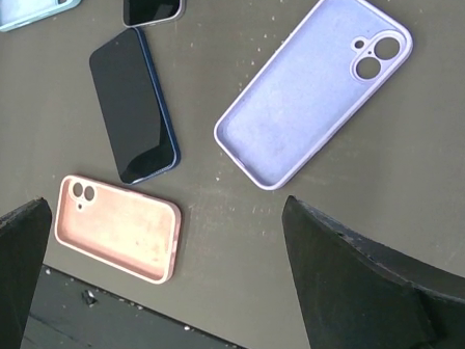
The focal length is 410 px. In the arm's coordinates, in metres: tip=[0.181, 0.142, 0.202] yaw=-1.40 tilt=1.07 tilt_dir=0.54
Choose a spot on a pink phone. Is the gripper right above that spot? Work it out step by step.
Pink phone: at (127, 229)
Going straight down, the gripper lands at: (306, 198)
Error right in the image ≈ -0.175 m
Error up in the image ≈ -0.033 m
Image right, in the arm's axes = (cos(yaw), sin(yaw)) = (cos(-1.40), sin(-1.40)) = (0.170, -0.985)
Image up, in the arm's axes = (-sin(yaw), cos(yaw)) = (0.985, 0.170)
Move = error right * image right + error up * image up = -0.175 * (0.170, -0.985) + (-0.033) * (0.985, 0.170) = (-0.062, 0.167) m
New position = tip + move = (0.181, 0.142) + (-0.062, 0.167) = (0.119, 0.309) m
Distance to move = sqrt((-0.062)^2 + 0.167^2) = 0.178 m
Lined up (within 0.02 m)? 0.178 >= 0.02, so no
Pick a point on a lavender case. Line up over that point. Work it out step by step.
Lavender case: at (348, 47)
Going straight down, the gripper lands at: (306, 198)
Error right in the image ≈ 0.034 m
Error up in the image ≈ 0.111 m
Image right, in the arm's axes = (cos(yaw), sin(yaw)) = (cos(-1.40), sin(-1.40)) = (0.170, -0.985)
Image up, in the arm's axes = (-sin(yaw), cos(yaw)) = (0.985, 0.170)
Move = error right * image right + error up * image up = 0.034 * (0.170, -0.985) + 0.111 * (0.985, 0.170) = (0.115, -0.015) m
New position = tip + move = (0.181, 0.142) + (0.115, -0.015) = (0.296, 0.127) m
Distance to move = sqrt(0.115^2 + (-0.015)^2) = 0.116 m
Lined up to begin with (within 0.02 m)? 0.116 >= 0.02, so no
